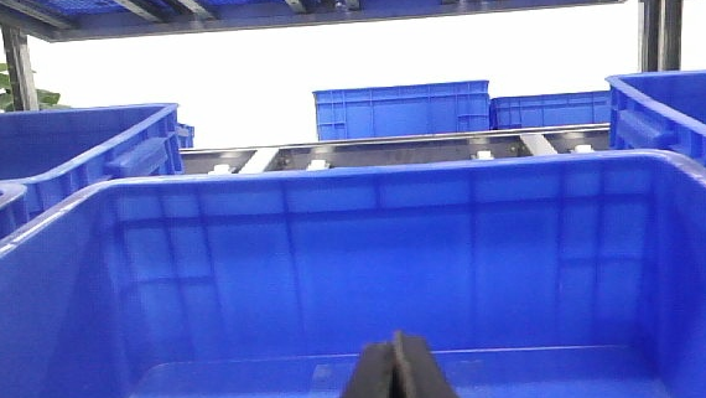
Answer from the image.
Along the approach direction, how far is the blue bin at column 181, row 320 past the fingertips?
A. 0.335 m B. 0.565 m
A
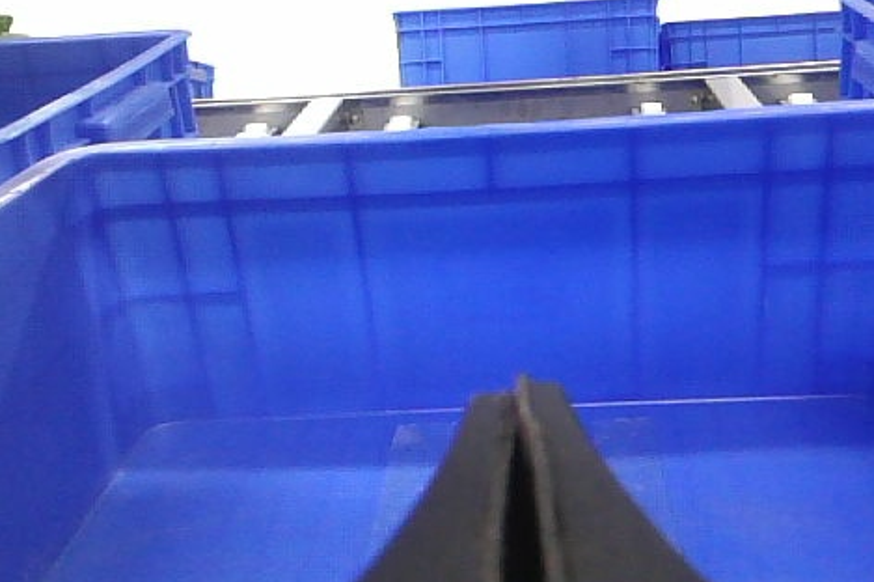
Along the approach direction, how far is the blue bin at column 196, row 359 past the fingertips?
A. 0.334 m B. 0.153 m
A
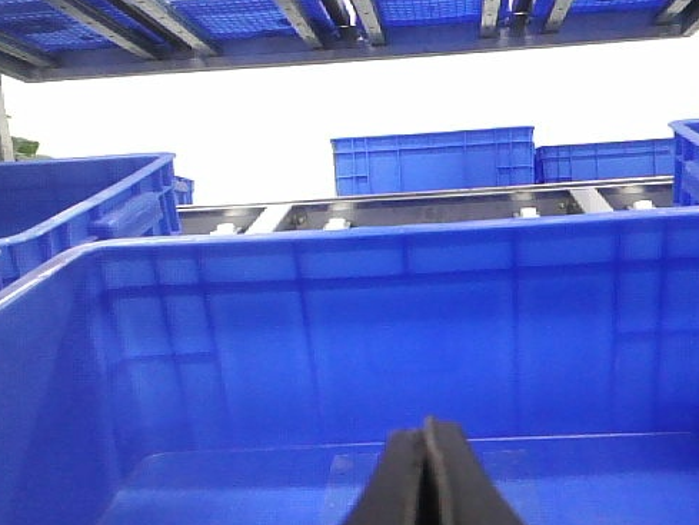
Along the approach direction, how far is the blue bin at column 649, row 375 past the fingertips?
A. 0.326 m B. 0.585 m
A
